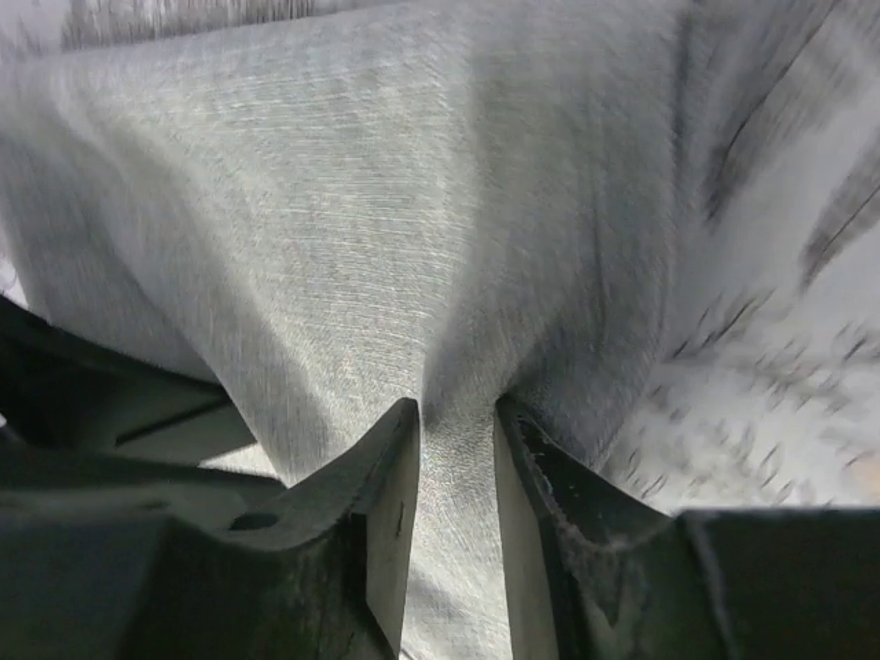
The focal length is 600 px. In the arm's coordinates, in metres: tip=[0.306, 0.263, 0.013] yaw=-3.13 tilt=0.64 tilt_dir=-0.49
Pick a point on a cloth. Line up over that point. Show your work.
Cloth: at (653, 213)
Going straight down, the gripper lands at: (471, 394)
Offset right in the image ≈ 0.038 m
Offset up in the image ≈ 0.058 m
Image right, in the arm's axes = (cos(yaw), sin(yaw)) = (cos(-3.13), sin(-3.13)) = (-1.000, -0.012)
Image up, in the arm's axes = (-sin(yaw), cos(yaw)) = (0.012, -1.000)
Move = offset right * image right + offset up * image up = 0.038 * (-1.000, -0.012) + 0.058 * (0.012, -1.000) = (-0.037, -0.058) m
Goal = tip + move = (0.306, 0.263) + (-0.037, -0.058) = (0.269, 0.205) m
Distance to move = sqrt((-0.037)^2 + (-0.058)^2) = 0.069 m
Lined up before moving (within 0.02 m)? 0.069 >= 0.02, so no
